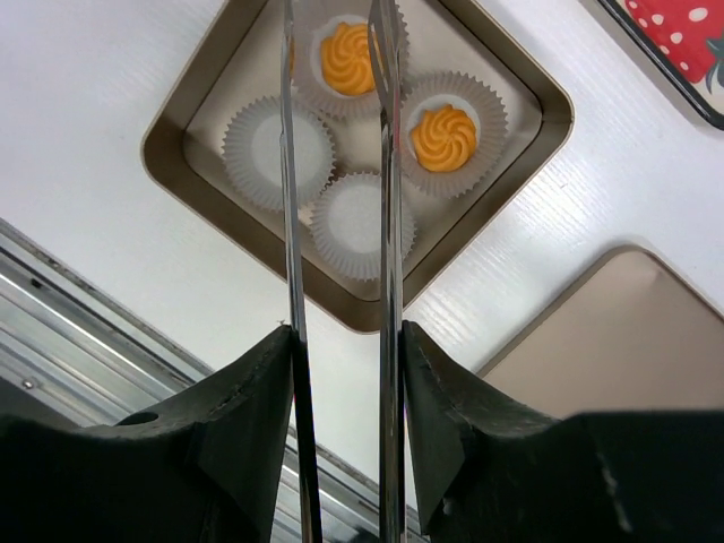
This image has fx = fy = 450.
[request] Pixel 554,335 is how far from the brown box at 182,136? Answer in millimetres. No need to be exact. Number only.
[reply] 305
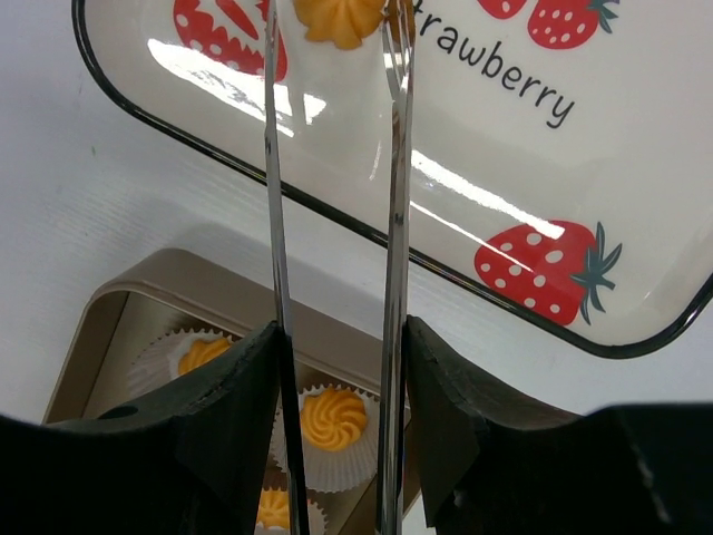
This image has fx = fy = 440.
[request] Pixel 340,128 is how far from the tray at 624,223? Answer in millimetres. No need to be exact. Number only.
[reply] 165
